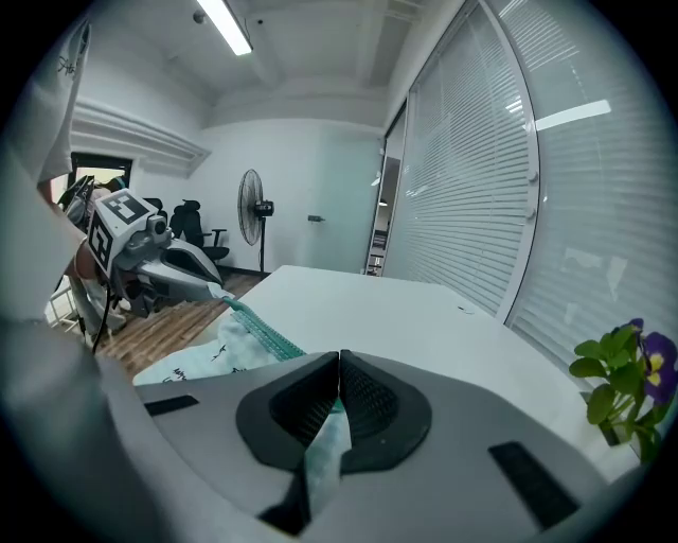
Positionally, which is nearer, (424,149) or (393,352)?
(393,352)

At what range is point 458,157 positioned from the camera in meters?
0.528

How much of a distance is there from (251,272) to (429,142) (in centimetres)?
274.1

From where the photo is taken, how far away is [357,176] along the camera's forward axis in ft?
6.688

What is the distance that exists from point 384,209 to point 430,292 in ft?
6.978

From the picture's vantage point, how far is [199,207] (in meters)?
1.825

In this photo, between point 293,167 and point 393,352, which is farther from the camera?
point 293,167

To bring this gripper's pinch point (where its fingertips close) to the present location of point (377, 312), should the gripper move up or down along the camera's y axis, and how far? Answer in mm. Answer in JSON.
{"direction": "down", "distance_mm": 25}

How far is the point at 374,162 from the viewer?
1.983 m

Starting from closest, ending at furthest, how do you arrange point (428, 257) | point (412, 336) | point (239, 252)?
1. point (412, 336)
2. point (428, 257)
3. point (239, 252)

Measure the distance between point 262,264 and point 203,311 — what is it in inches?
32.25

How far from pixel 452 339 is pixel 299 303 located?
287 mm

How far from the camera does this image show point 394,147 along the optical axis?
1959mm

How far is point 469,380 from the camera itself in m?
0.150

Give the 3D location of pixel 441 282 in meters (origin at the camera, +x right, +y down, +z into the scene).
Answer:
(0.430, 0.044, 0.624)

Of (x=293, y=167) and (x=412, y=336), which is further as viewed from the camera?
(x=293, y=167)

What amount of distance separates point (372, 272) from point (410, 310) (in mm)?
2312

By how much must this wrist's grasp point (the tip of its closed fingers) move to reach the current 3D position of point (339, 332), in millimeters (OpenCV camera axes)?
(5, 35, 121)

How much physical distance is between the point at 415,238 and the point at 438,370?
872 mm

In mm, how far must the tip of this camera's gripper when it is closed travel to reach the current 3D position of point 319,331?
122

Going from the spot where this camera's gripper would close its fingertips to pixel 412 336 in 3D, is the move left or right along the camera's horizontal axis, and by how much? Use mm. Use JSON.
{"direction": "right", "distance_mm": 123}

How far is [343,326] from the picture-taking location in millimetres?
244

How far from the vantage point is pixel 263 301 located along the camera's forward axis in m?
0.276

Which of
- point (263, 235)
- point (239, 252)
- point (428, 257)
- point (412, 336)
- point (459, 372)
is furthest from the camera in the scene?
point (239, 252)

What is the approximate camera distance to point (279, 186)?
2.058m

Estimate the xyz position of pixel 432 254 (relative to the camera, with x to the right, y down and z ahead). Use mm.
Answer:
(444, -89, 714)

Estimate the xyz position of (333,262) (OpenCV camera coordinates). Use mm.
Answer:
(-121, -148, 2400)
